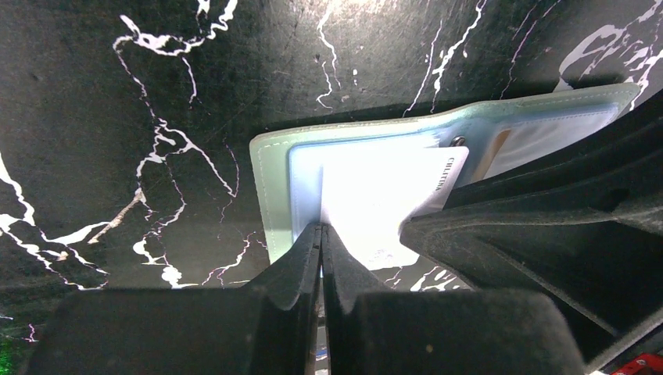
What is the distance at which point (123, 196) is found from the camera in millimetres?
115

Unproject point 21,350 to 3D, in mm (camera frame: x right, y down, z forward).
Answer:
(-159, 84, 175)

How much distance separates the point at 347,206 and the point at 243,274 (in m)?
0.07

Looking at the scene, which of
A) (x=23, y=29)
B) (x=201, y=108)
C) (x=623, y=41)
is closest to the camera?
(x=23, y=29)

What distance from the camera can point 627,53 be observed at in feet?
0.42

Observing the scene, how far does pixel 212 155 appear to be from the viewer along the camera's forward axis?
0.11m

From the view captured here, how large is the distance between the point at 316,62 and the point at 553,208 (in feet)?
0.27

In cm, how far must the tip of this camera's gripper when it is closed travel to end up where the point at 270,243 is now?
2.5

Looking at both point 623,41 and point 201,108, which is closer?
point 201,108

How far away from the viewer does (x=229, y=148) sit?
112 millimetres

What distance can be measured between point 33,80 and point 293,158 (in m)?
0.07

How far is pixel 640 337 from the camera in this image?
0.10 metres

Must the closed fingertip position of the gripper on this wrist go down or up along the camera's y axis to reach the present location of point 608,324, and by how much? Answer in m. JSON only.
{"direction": "down", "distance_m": 0.023}

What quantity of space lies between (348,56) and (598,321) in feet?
0.36

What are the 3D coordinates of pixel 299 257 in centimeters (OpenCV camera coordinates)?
(-0.8, 2.0, 10.2)

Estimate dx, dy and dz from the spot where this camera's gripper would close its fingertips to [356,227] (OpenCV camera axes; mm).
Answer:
(17, -1, 7)

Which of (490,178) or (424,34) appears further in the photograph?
(490,178)

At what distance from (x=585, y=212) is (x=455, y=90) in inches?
2.20

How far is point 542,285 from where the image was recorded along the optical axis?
0.374ft

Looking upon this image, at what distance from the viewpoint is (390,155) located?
0.13 metres

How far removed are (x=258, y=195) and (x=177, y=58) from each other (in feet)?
0.20

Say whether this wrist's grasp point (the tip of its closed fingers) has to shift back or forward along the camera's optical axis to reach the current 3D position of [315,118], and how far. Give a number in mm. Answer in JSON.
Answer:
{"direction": "back", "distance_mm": 38}

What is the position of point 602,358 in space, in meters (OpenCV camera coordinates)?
(0.087, 0.052, 0.104)

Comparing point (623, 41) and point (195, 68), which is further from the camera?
point (623, 41)

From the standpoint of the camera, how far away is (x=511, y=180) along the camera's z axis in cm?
13.0

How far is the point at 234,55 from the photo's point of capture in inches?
3.51

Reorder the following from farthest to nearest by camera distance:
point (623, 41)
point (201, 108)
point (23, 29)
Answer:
point (623, 41) > point (201, 108) > point (23, 29)
